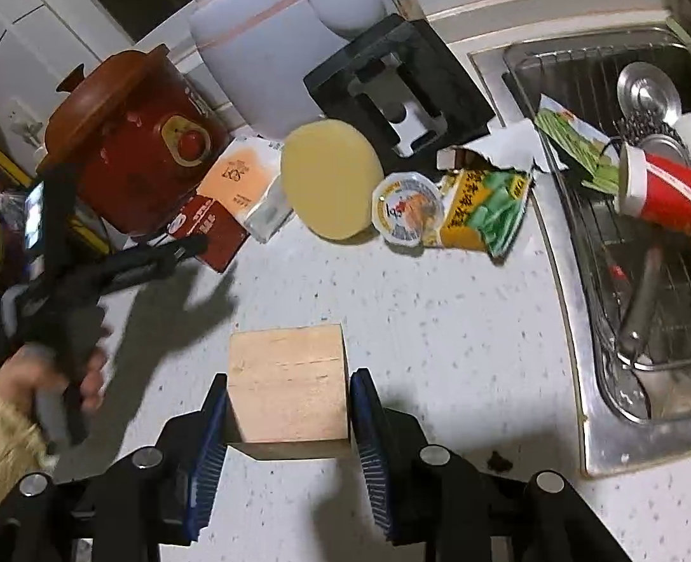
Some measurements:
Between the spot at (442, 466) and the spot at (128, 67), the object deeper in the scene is the spot at (128, 67).
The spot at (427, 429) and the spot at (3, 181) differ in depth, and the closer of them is the spot at (427, 429).
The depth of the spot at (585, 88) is 12.7 inches.
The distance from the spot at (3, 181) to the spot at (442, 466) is 36.3 inches.
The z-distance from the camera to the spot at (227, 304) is 12.7 inches.
